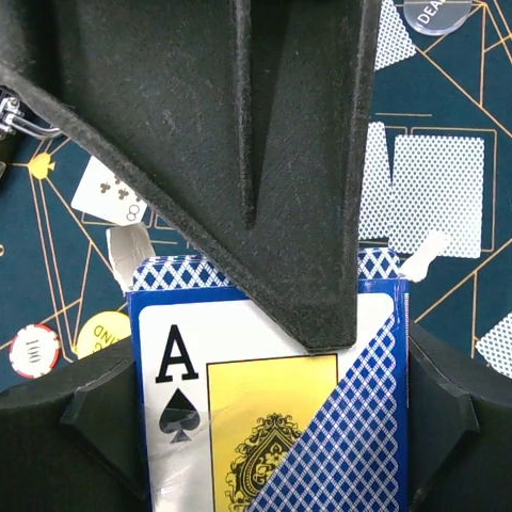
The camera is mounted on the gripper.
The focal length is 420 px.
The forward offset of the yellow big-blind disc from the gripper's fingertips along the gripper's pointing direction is 80 mm.
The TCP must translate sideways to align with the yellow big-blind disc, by 140 mm to the left.
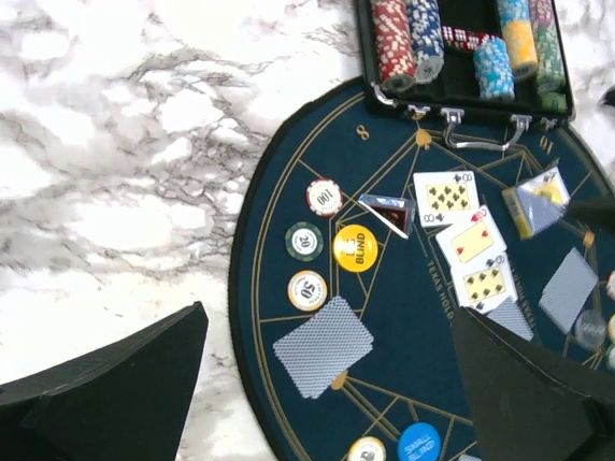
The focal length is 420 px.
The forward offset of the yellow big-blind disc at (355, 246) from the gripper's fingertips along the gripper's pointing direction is 218 mm.
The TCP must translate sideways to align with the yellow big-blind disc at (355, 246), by 15 mm to the right.
